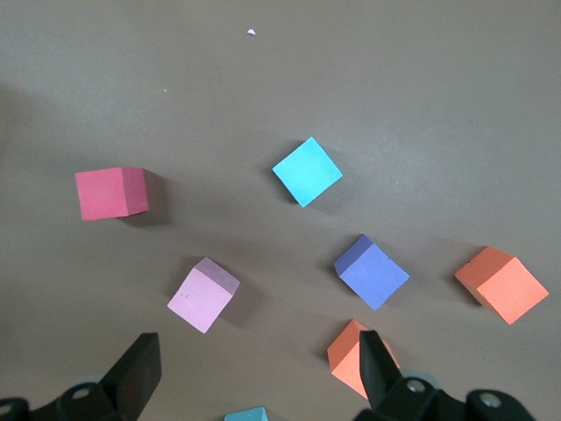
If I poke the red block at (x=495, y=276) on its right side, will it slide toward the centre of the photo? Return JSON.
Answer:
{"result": "yes"}
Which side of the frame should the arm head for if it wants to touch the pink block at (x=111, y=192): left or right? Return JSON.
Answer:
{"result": "left"}
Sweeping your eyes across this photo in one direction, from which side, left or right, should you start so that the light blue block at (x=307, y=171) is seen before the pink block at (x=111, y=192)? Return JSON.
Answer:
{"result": "right"}
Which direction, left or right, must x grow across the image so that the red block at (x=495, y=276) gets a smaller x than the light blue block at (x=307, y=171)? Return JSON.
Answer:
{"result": "left"}
